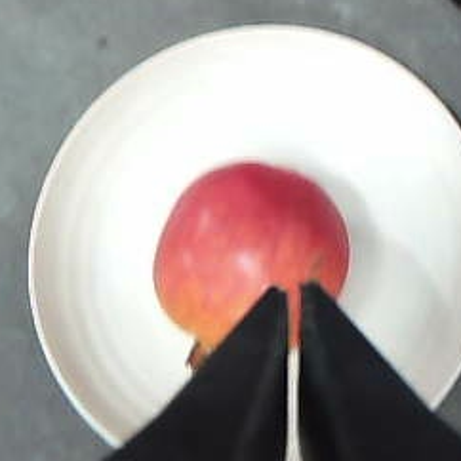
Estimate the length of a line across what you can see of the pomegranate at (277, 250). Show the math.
Real size ~ 7.6 cm
Edges: (155, 278), (344, 235)
Size in the image = sqrt((344 - 155)**2 + (278 - 235)**2) = 194 px
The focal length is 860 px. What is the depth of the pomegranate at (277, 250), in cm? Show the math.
Depth = focal length * real size / size in the image = 860 * 7.6 / 194 = 33.7 cm
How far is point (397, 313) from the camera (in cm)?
37.7
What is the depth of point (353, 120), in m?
0.411
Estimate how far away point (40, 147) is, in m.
0.427
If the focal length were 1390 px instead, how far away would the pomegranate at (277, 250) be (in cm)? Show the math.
Depth = focal length * real size / size in the image = 1390 * 7.6 / 194 = 54.5 cm
